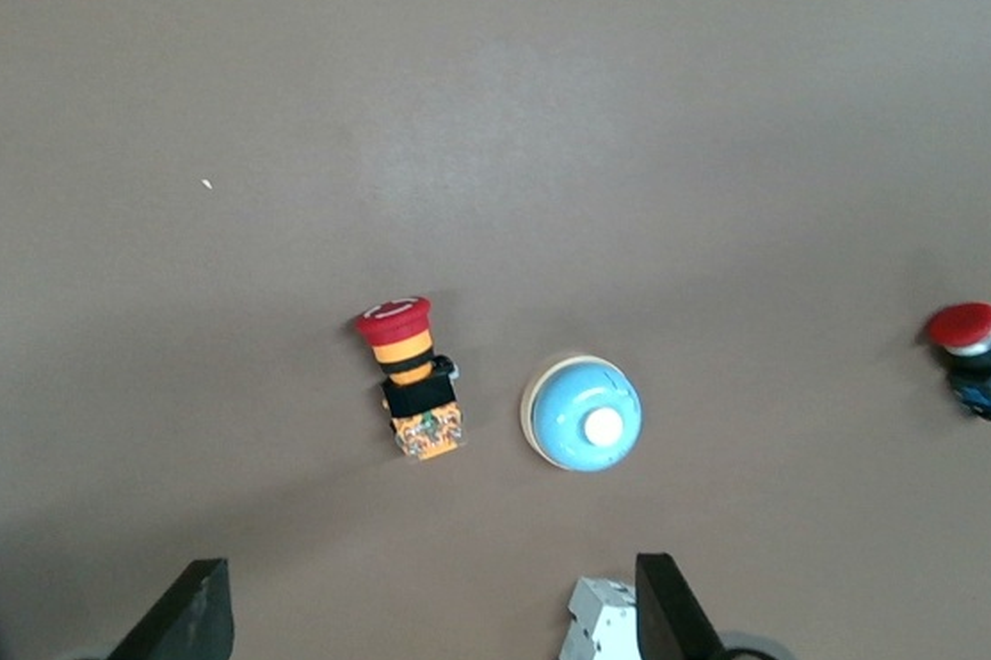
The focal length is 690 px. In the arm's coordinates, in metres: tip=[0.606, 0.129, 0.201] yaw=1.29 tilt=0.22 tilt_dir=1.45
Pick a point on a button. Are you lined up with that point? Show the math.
Button: pixel (411, 378)
Where the gripper would land: (370, 401)
Offset right in the picture: about 0.018 m
Offset up in the picture: about 0.016 m
Picture right, in the arm's axes = (cos(yaw), sin(yaw)) = (cos(1.29), sin(1.29)) = (0.277, 0.961)
Picture up, in the arm's axes = (-sin(yaw), cos(yaw)) = (-0.961, 0.277)
Move = offset right * picture right + offset up * picture up = 0.018 * (0.277, 0.961) + 0.016 * (-0.961, 0.277) = (-0.010, 0.022) m
Target = tip + move = (0.606, 0.129) + (-0.010, 0.022) = (0.596, 0.151) m
Length of the move = sqrt((-0.010)^2 + 0.022^2) = 0.024 m
Lined up (within 0.02 m)? 0.024 >= 0.02, so no
